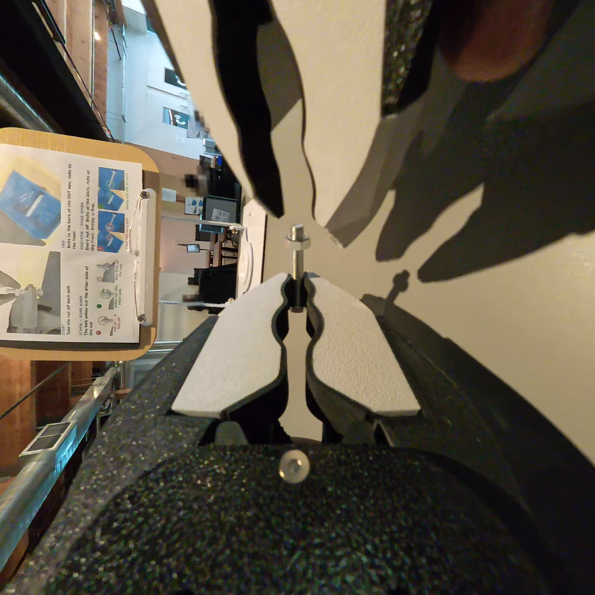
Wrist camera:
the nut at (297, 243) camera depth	11 centimeters
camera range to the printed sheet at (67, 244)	37 centimeters
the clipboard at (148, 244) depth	39 centimeters
